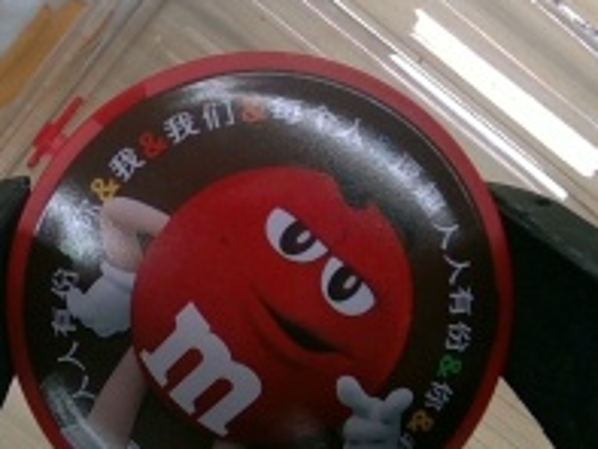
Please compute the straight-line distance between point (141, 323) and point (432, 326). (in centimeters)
The vector from point (141, 323) to point (432, 326) has a length of 3.1 centimeters.
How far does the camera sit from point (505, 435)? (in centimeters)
The distance from the camera to point (505, 435) comes out to 25.0 centimeters.
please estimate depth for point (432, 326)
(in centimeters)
Seen from the camera, point (432, 326) lies at a depth of 7.3 centimeters.
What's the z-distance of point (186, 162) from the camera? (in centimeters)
The camera is separated from point (186, 162) by 6.8 centimeters.
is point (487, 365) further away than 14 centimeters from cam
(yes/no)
no
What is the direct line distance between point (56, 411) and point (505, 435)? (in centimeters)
The Euclidean distance from point (56, 411) to point (505, 435) measures 21.1 centimeters.
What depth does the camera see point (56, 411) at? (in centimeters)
The image puts point (56, 411) at a depth of 7.0 centimeters.
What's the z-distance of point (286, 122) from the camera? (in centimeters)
Point (286, 122) has a depth from the camera of 6.9 centimeters.
